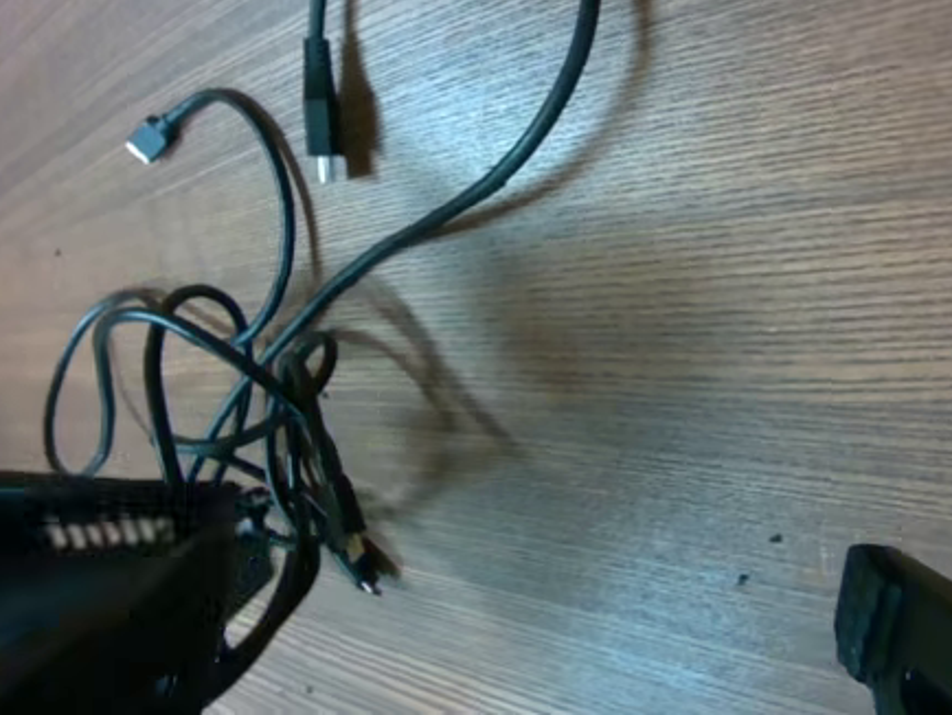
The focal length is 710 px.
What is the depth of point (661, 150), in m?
0.200
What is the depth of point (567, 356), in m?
0.234
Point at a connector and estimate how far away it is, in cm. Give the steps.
Pixel: (319, 86)
Opposite edges: (317, 37), (324, 182)
Apparent size = √((324 − 317)² + (182 − 37)²) = 145 px
Actual size ≈ 5.4 cm
Distance from the camera = focal length × actual size ÷ apparent size = 710 × 5.4 ÷ 145 = 26.4 cm
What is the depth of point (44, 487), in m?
0.210
